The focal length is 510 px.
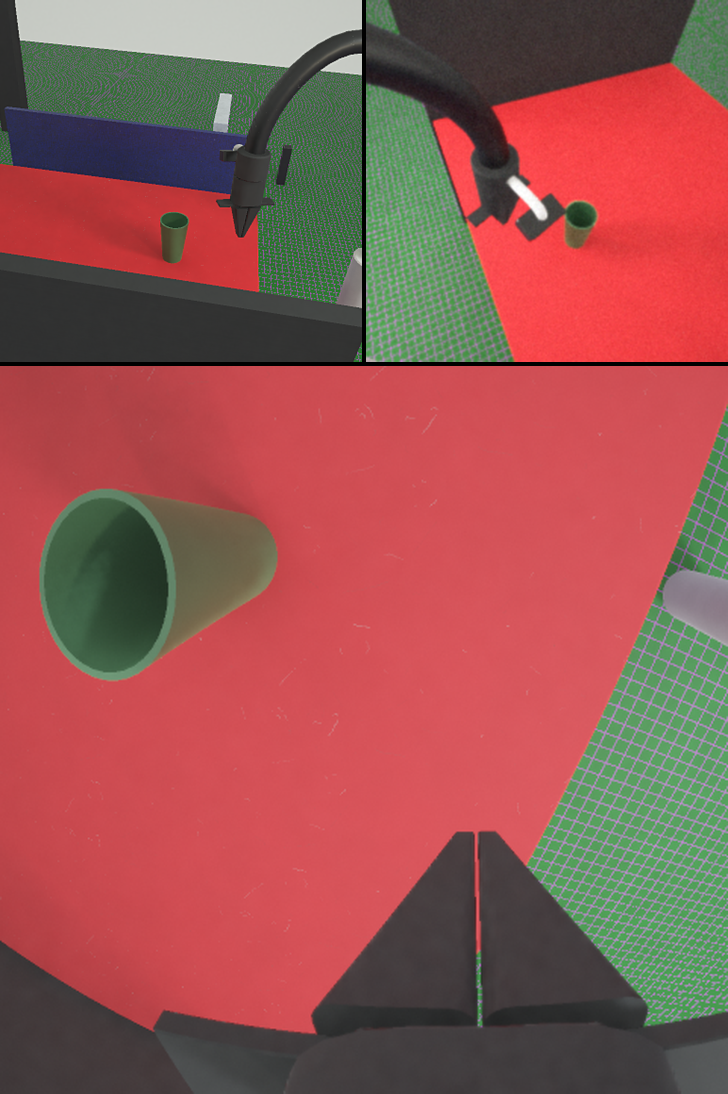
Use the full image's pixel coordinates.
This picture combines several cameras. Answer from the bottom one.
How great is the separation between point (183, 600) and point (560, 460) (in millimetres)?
172

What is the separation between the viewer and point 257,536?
0.727ft

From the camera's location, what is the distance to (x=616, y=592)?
215 millimetres

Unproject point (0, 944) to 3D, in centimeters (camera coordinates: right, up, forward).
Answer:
(-47.0, -26.0, 49.9)

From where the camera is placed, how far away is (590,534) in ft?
0.683

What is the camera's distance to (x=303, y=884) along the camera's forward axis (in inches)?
12.78

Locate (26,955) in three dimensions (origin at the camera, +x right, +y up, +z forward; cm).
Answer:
(-41.6, -25.9, 48.5)

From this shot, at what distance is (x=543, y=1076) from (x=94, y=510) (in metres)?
0.201

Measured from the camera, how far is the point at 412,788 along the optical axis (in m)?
0.279

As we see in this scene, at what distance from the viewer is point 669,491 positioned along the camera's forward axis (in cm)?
19.0

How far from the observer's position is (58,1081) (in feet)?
1.263

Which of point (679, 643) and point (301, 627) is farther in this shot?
point (679, 643)

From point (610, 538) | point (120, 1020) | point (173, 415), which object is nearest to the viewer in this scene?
point (610, 538)

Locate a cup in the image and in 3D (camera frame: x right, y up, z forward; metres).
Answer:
(127, 577), at (-0.106, 0.065, 0.204)

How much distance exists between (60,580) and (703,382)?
0.959ft

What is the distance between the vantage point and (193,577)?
0.160 metres

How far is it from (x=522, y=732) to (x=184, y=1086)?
50.2cm
